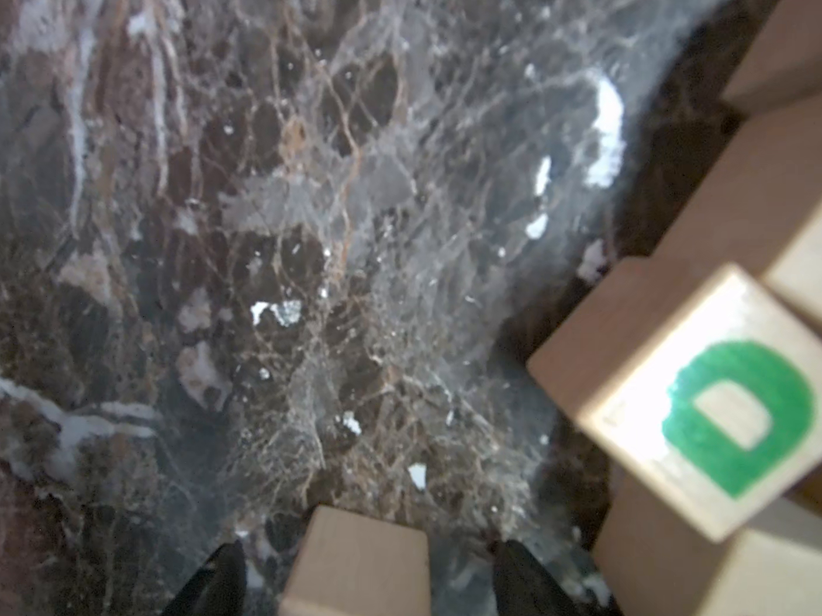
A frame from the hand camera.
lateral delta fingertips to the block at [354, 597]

0.002 m left

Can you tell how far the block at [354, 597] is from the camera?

about 0.078 m

